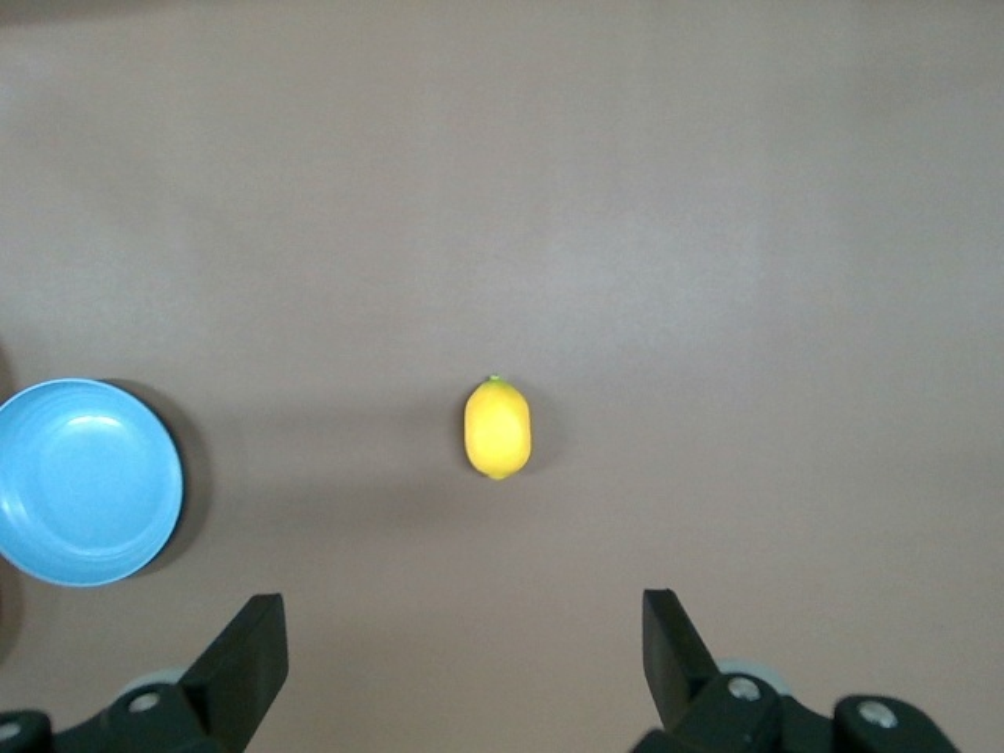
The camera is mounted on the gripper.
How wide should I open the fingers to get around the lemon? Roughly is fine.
56 millimeters
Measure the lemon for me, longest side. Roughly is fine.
92 millimeters
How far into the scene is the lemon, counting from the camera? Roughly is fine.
520 millimeters
